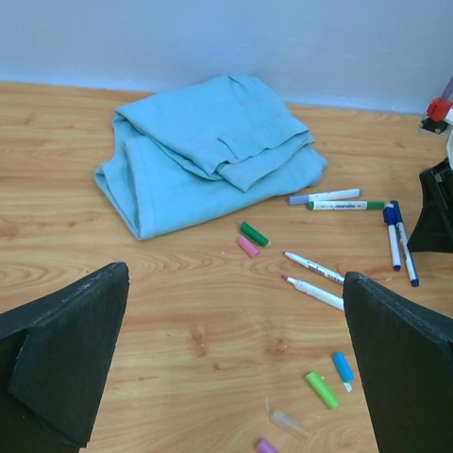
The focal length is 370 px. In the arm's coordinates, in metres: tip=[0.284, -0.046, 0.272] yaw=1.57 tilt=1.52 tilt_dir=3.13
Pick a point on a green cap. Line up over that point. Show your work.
Green cap: at (312, 377)
Where the gripper would land: (189, 408)
Error right in the picture: about 0.125 m
Error up in the picture: about 0.034 m
Picture right, in the arm's axes = (cos(yaw), sin(yaw)) = (cos(1.57), sin(1.57)) = (0.001, 1.000)
Picture up, in the arm's axes = (-sin(yaw), cos(yaw)) = (-1.000, 0.001)
Move = error right * picture right + error up * picture up = 0.125 * (0.001, 1.000) + 0.034 * (-1.000, 0.001) = (-0.034, 0.125) m
Goal = tip + move = (0.284, -0.046) + (-0.034, 0.125) = (0.250, 0.079) m
Distance to move = sqrt((-0.034)^2 + 0.125^2) = 0.130 m
Lined up before the move (within 0.02 m)? 0.130 >= 0.02, so no
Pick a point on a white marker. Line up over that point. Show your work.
White marker: at (353, 192)
Where the gripper would land: (189, 408)
Error right in the picture: about 0.214 m
Error up in the picture: about 0.303 m
Picture right, in the arm's axes = (cos(yaw), sin(yaw)) = (cos(1.57), sin(1.57)) = (0.001, 1.000)
Picture up, in the arm's axes = (-sin(yaw), cos(yaw)) = (-1.000, 0.001)
Move = error right * picture right + error up * picture up = 0.214 * (0.001, 1.000) + 0.303 * (-1.000, 0.001) = (-0.303, 0.214) m
Goal = tip + move = (0.284, -0.046) + (-0.303, 0.214) = (-0.019, 0.168) m
Distance to move = sqrt((-0.303)^2 + 0.214^2) = 0.371 m
Lined up before the move (within 0.02 m)? 0.371 >= 0.02, so no
